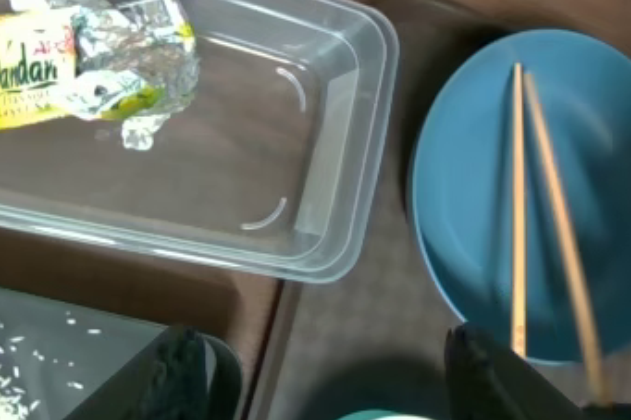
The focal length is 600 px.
Measured against the claw, the blue plate at pixel (622, 156) lies right.
